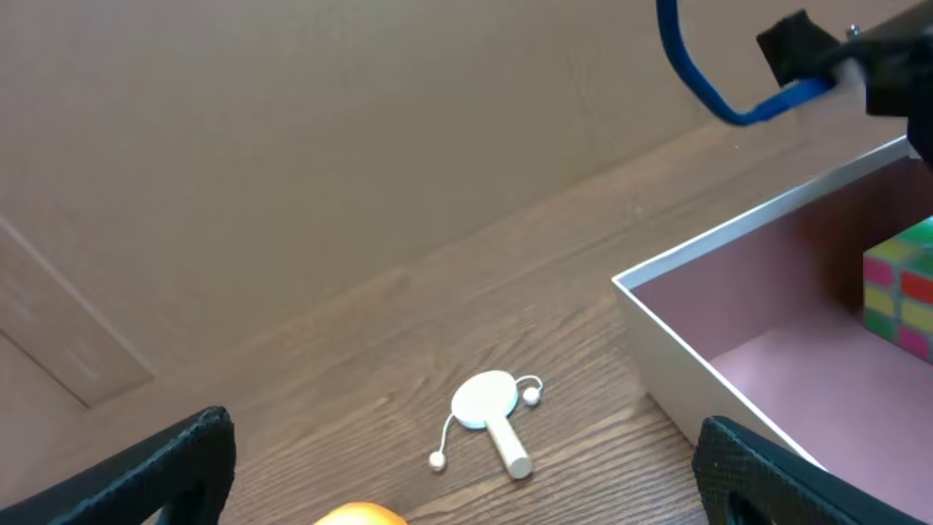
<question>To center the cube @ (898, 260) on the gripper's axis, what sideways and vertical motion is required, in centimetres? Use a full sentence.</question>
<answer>The in-plane displacement from the gripper axis to the cube @ (898, 260) amounts to 21.8 centimetres right and 3.1 centimetres down.</answer>
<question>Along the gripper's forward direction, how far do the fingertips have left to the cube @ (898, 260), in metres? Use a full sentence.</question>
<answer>Counting only the direction the gripper points, the cube @ (898, 260) is ahead of the jaw tips by 0.144 metres.</answer>
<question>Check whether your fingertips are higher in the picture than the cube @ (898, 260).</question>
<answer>No.</answer>
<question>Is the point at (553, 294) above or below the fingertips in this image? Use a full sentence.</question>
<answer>In the image, the point at (553, 294) is above the fingertips.</answer>
